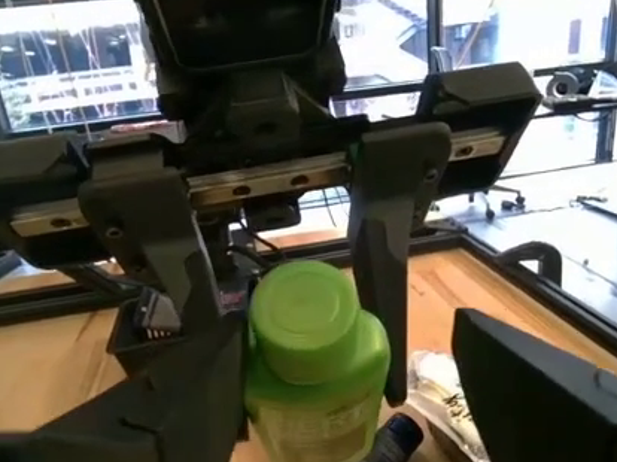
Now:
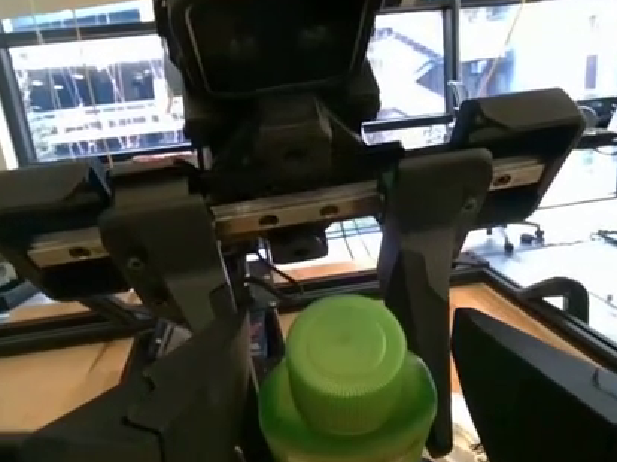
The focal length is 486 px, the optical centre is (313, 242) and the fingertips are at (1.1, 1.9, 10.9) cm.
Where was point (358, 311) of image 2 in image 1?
[314, 275]
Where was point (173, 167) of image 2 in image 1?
[149, 141]
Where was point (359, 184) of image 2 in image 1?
[328, 155]
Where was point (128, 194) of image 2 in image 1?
[106, 167]
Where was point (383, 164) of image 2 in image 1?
[351, 136]
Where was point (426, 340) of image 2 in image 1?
[385, 301]
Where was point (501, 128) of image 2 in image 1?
[461, 102]
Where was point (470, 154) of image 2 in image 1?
[429, 127]
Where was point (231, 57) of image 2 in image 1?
[201, 35]
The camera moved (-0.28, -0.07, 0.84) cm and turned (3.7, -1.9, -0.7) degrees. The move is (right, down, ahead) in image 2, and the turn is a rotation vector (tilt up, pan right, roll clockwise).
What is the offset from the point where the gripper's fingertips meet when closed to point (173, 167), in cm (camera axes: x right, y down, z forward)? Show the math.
In image 1: (149, 141)
Lens distortion: small
Corrected for the turn = (149, 141) rotated by (-3.7, 1.9, 0.7) degrees = (170, 172)
Shift in y = 172 - 167 = 5 px, too small to triangulate
Depth ≈ 14.4 cm
Right of the camera = (x - centre x) × depth / focal length = (173 - 313) × 14.4 / 486 = -4.1 cm
Down from the camera = (y - centre y) × depth / focal length = (167 - 242) × 14.4 / 486 = -2.2 cm
From the fingertips = (right, down, depth) - fingertips = (-4.1, -2.2, 14.4) - (1.1, 1.9, 10.9) = (-5.2, -4.1, 3.5) cm
Between the fingers? no
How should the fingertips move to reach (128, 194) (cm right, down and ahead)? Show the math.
In image 1: (106, 167)
Lens distortion: small
Corrected for the turn = (106, 167) rotated by (-3.7, 1.9, 0.7) degrees = (127, 197)
Shift in y = 197 - 194 = 3 px, too small to triangulate
Depth ≈ 13.7 cm
Right of the camera = (x - centre x) × depth / focal length = (128 - 313) × 13.7 / 486 = -5.2 cm
Down from the camera = (y - centre y) × depth / focal length = (194 - 242) × 13.7 / 486 = -1.4 cm
From the fingertips = (right, down, depth) - fingertips = (-5.2, -1.4, 13.7) - (1.1, 1.9, 10.9) = (-6.3, -3.3, 2.8) cm
Between the fingers? no
